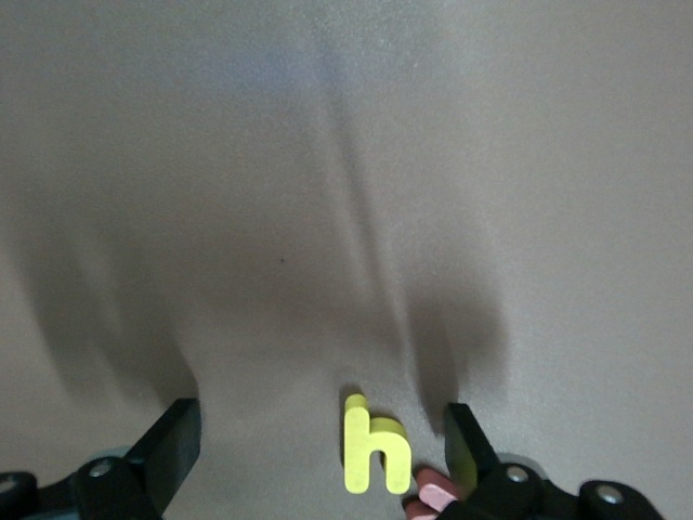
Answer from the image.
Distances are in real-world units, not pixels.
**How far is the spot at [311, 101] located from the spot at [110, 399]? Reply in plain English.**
About 12.3 cm.

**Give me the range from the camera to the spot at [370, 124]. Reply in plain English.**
The camera is 13.0 cm from the spot at [370, 124].

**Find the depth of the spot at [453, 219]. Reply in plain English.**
About 13.6 cm from the camera.

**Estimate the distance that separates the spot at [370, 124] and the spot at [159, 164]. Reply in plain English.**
It comes to 6.8 cm.

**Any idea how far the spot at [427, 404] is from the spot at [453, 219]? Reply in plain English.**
Roughly 6.5 cm in a straight line.

